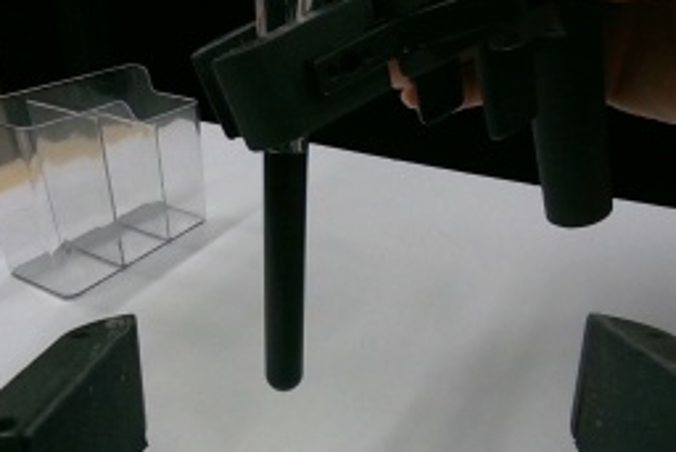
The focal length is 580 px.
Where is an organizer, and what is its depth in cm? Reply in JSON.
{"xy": [83, 141], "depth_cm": 30.6}
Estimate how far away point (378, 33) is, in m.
0.135
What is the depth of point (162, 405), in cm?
27.2
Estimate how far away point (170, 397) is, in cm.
27.6
